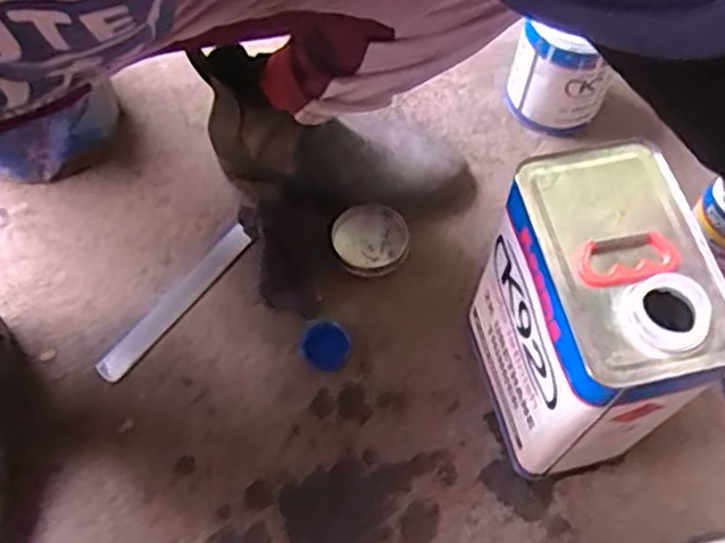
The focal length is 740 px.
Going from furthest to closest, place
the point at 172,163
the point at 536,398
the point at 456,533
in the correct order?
the point at 172,163 > the point at 456,533 > the point at 536,398

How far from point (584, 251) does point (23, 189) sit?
1.976ft

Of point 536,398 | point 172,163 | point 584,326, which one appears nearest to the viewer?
point 584,326

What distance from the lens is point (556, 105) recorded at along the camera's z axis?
780 mm

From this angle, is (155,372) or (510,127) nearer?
(155,372)

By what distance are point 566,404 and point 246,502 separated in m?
0.300

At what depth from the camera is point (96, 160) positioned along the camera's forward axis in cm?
81.2

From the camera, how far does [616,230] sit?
0.479m

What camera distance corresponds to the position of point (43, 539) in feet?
2.045

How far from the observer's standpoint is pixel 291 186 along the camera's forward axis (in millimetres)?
753

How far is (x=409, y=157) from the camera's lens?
75.7 cm

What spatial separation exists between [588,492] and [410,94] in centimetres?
46.5

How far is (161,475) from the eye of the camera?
646 mm

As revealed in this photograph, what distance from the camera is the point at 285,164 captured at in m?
0.707

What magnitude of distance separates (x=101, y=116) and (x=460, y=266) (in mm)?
435

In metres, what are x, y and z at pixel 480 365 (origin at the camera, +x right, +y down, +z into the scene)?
(0.110, 0.088, 0.690)

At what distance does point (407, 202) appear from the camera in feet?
2.441

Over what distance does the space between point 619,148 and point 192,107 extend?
0.521 m

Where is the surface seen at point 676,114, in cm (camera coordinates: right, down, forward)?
(12.4, -6.2, 28.9)

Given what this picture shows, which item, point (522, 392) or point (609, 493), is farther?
point (609, 493)

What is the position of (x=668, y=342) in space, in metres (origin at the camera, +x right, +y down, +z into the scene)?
(0.183, 0.042, 0.439)

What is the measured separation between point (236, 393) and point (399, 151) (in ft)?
0.959

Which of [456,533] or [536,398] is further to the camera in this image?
[456,533]
